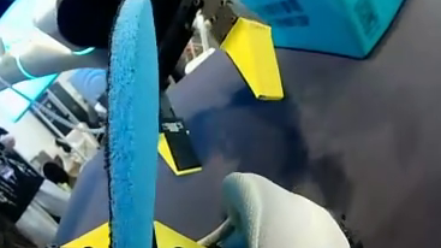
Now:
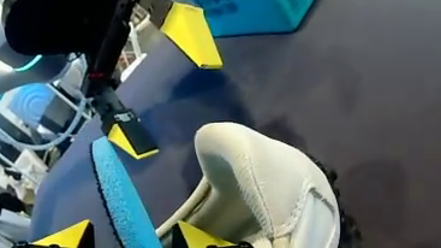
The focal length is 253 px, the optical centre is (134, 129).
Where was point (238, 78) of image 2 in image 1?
[299, 99]
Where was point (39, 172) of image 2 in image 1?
[89, 148]
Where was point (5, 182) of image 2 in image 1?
[54, 152]
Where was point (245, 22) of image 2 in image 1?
[316, 38]
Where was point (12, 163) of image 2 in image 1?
[64, 135]
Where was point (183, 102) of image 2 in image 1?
[240, 112]
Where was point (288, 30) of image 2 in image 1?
[359, 56]
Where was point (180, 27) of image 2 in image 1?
[242, 46]
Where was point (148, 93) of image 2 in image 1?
[208, 93]
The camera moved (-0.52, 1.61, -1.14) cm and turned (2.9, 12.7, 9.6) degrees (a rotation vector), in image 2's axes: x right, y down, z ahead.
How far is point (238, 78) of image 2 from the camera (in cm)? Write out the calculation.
In image 1: (299, 99)
Lens distortion: too large to triangulate
Depth by eye ≈ 31.5 cm
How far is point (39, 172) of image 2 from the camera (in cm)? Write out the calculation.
In image 1: (89, 148)
Lens distortion: too large to triangulate
Depth by eye ≈ 389.9 cm
